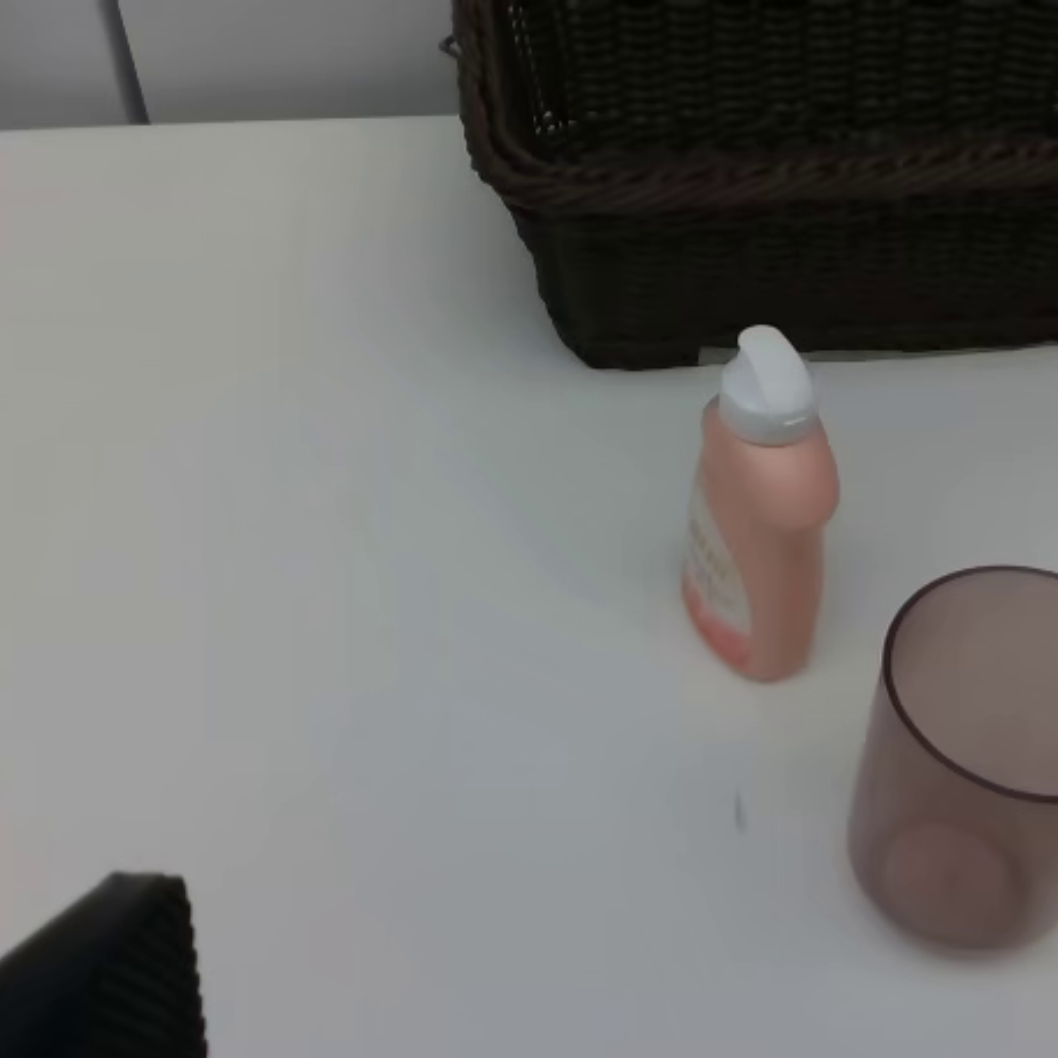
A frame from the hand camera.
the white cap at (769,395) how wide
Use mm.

Somewhere near 25mm.

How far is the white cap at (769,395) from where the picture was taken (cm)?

It's about 39.0cm away.

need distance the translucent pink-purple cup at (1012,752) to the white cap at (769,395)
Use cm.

12.4cm

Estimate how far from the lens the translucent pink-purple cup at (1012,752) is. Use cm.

I'd estimate 40.5cm.

